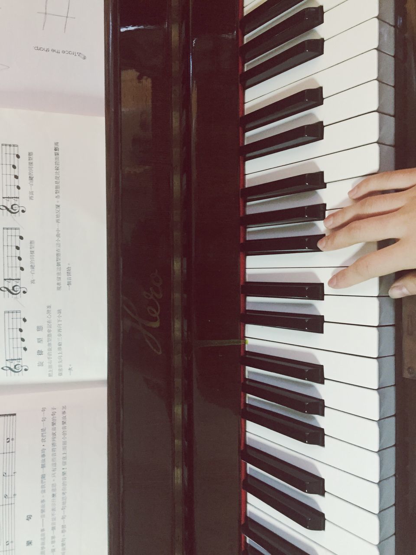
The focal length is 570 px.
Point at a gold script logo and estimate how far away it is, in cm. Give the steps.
Location: (151, 311)
Endpoints: (151, 274), (151, 348)
Span in pixels = 348 - 274 = 74 px
Actual span ≈ 6.9 cm
Distance = focal length * actual span / span in pixels = 570 * 6.9 / 74 = 53.1 cm
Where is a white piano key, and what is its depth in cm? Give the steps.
Location: (334, 477)
Endpoints: (245, 437), (393, 503)
Span in pixels = sqrt((393 - 245)^2 + (503 - 437)^2) = 162 px
Actual span ≈ 14.2 cm
Distance = focal length * actual span / span in pixels = 570 * 14.2 / 162 = 50.0 cm
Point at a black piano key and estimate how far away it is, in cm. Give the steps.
Location: (283, 61)
Endpoints: (241, 83), (323, 43)
Span in pixels = sqrt((323 - 241)^2 + (83 - 43)^2) = 91 px
Actual span ≈ 8.3 cm
Distance = focal length * actual span / span in pixels = 570 * 8.3 / 91 = 52.0 cm
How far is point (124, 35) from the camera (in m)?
0.510
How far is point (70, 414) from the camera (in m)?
0.557
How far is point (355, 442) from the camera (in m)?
0.487
